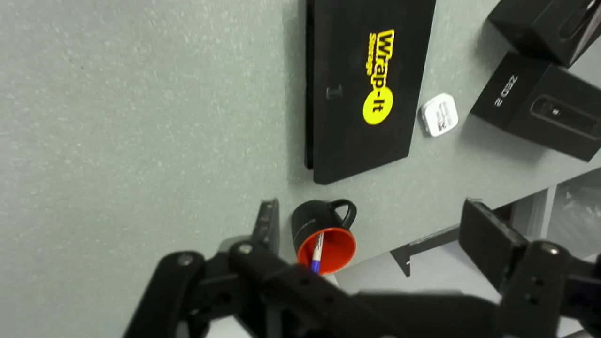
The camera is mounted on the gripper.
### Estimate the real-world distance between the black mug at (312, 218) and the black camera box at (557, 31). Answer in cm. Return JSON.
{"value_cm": 38.4}

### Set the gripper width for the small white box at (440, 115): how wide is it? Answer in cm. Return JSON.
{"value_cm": 5.3}

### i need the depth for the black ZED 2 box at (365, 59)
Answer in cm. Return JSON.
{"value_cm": 40.1}

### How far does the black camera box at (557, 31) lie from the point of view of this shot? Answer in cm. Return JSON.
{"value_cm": 40.6}

